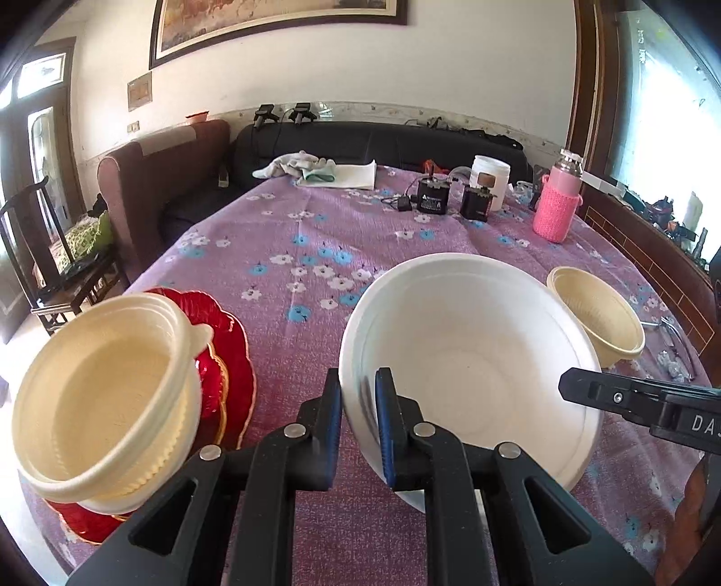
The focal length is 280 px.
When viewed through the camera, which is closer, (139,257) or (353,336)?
(353,336)

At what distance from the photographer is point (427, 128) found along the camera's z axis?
53.78 inches

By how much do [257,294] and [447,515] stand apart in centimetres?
26.5

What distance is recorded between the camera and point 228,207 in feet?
1.468

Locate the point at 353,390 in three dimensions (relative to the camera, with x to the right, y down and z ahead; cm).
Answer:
(-0.2, 3.3, 10.4)

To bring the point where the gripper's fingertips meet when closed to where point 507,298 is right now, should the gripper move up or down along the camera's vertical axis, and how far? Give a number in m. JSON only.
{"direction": "up", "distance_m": 0.038}

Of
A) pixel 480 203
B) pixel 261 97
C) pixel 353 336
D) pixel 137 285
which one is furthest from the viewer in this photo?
pixel 261 97

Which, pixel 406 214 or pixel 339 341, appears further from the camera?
pixel 406 214

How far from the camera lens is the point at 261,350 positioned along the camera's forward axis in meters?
0.218

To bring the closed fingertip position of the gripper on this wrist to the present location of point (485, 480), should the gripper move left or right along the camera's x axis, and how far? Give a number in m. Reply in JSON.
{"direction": "right", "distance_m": 0.036}

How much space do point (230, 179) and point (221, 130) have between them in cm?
41.0

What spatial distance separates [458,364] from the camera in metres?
0.162

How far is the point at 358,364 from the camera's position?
0.384 feet

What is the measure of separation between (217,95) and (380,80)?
1.123m

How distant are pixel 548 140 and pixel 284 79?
1.834 metres

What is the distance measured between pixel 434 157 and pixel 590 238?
3.618 ft

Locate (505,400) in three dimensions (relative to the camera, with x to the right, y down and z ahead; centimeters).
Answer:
(9.2, 6.1, 14.9)

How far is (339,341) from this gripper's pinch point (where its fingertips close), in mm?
104

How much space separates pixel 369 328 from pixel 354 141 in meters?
1.539

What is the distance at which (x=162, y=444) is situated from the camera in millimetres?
92

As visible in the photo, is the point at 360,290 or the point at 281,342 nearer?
the point at 281,342

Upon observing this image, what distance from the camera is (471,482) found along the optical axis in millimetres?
55

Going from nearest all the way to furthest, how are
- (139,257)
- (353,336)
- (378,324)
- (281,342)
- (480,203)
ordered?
(353,336) < (378,324) < (281,342) < (480,203) < (139,257)

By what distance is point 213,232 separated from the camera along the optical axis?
1.173 feet

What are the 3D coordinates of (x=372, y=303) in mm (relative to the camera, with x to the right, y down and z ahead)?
(7, 0, 136)

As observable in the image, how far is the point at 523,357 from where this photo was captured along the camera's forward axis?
155 mm

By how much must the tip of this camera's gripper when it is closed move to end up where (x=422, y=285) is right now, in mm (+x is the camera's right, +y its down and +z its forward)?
(37, -45, 28)
